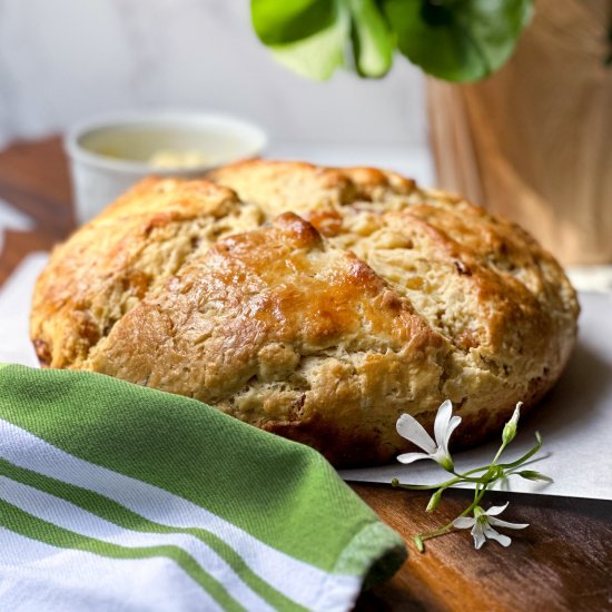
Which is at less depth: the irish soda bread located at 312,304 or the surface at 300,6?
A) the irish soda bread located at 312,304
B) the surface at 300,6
A)
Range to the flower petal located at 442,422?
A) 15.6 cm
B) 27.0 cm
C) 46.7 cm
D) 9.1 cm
C)
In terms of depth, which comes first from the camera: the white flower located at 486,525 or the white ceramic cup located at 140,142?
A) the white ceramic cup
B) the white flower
B)
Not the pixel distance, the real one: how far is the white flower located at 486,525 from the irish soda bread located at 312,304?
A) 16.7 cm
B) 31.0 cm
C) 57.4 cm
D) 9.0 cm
D)
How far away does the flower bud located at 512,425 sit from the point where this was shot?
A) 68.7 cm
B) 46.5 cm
B)
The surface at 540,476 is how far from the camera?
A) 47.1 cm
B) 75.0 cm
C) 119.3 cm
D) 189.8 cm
A)
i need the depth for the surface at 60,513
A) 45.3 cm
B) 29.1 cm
A)
